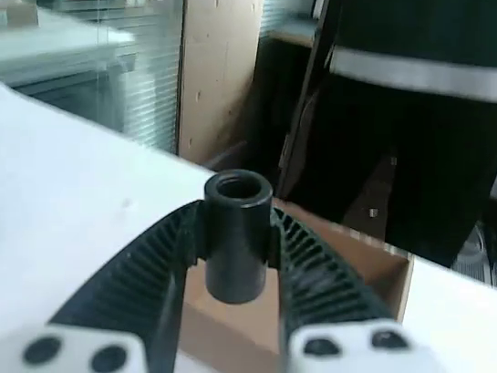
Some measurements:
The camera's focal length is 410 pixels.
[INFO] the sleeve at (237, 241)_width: 20 millimetres
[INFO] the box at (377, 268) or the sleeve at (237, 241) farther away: the box
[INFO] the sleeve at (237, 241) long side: 43 millimetres
